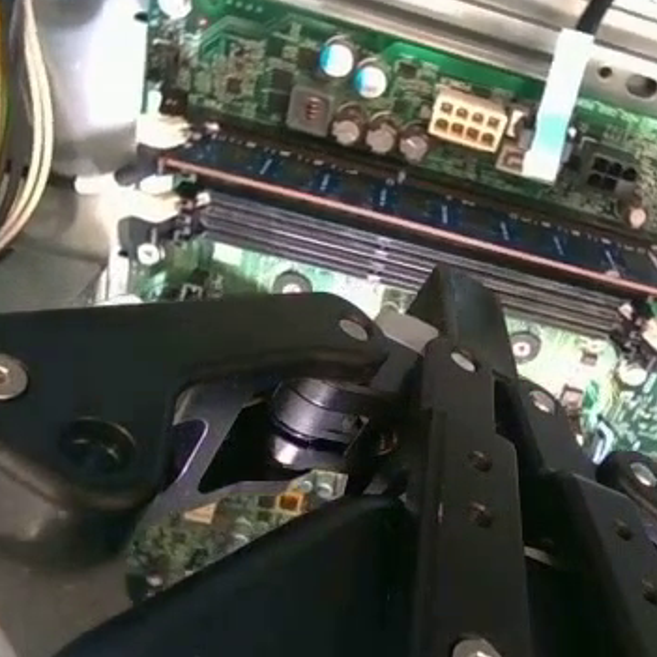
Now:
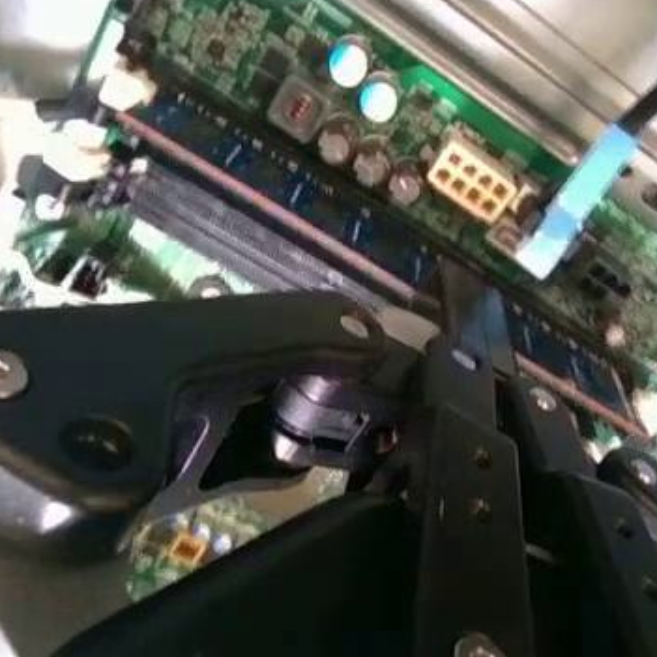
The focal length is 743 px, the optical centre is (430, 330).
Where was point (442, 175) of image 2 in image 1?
[441, 124]
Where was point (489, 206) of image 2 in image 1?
[488, 139]
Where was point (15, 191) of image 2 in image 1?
[120, 252]
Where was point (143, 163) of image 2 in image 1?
[205, 195]
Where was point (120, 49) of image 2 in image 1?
[162, 110]
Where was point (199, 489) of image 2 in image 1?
on the gripper
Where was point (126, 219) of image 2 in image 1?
[207, 245]
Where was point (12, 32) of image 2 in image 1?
[82, 126]
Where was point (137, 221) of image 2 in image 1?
[216, 244]
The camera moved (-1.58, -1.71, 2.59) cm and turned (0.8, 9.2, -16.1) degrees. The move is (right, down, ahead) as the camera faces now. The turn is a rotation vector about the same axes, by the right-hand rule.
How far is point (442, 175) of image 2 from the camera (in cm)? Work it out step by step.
In image 1: (441, 124)
Lens distortion: small
With the camera's turn undone = (441, 124) rotated by (-0.8, -9.2, 16.1) degrees = (378, 129)
Parallax in x = 378 - 442 = -64 px
Pixels from centre = 378 - 430 = -52 px
Depth = (focal length * move right - pixels from centre * move ahead) / parallax = (743 * (-1.58) - (-52) * 2.59) / (-64) = (-1173.94 - (-134.68)) / (-64) = -1039.26 / (-64) = 16.2 cm
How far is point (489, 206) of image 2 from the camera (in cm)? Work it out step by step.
In image 1: (488, 139)
Lens distortion: small
With the camera's turn undone = (488, 139) rotated by (-0.8, -9.2, 16.1) degrees = (419, 158)
Parallax in x = 419 - 489 = -70 px
Pixels from centre = 419 - 430 = -11 px
Depth = (focal length * move right - pixels from centre * move ahead) / parallax = (743 * (-1.58) - (-11) * 2.59) / (-70) = (-1173.94 - (-28.49)) / (-70) = -1145.45 / (-70) = 16.4 cm
